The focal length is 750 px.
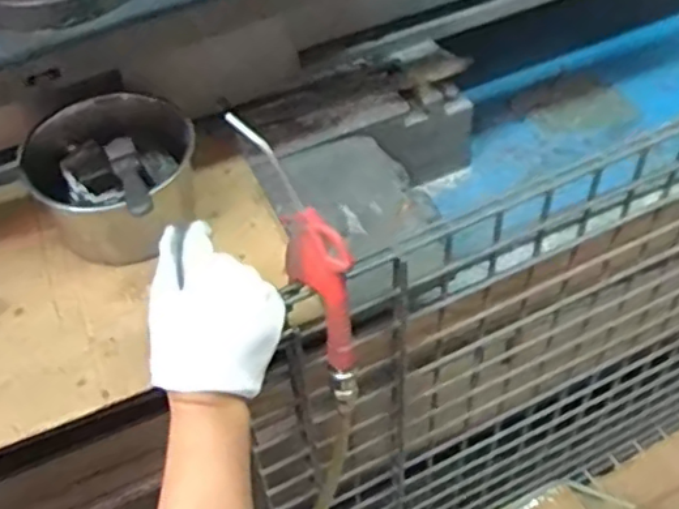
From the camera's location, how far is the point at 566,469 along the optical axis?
120.8 centimetres

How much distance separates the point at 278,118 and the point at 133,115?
0.158 m

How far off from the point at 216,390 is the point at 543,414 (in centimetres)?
61.4

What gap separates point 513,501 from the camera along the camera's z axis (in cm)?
118.5

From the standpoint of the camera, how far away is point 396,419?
2.596 feet

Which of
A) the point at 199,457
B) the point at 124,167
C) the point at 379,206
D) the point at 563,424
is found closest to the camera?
the point at 199,457

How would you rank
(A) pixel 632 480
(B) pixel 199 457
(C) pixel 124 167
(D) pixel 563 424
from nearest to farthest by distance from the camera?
(B) pixel 199 457 < (C) pixel 124 167 < (D) pixel 563 424 < (A) pixel 632 480

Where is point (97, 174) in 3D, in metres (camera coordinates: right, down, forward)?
(-0.226, -0.075, 0.693)

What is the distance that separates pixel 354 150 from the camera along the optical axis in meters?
0.782

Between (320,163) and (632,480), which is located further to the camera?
(632,480)

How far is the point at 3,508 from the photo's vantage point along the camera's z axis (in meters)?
0.723

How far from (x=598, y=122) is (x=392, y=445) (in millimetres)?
491

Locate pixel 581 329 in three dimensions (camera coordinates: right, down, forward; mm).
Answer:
(272, 85, 858)

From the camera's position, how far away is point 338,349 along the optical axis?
586mm

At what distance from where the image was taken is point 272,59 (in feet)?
2.590

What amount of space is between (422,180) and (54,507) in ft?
1.788

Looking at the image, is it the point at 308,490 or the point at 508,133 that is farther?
the point at 508,133

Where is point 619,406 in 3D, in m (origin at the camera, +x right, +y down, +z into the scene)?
(0.410, 0.223, 1.121)

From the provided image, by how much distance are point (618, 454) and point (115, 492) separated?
84.4 centimetres

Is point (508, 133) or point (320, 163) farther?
point (508, 133)

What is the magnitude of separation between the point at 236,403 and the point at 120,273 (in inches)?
8.46

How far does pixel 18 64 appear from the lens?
59.6 cm

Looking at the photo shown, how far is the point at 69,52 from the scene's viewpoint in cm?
61.1
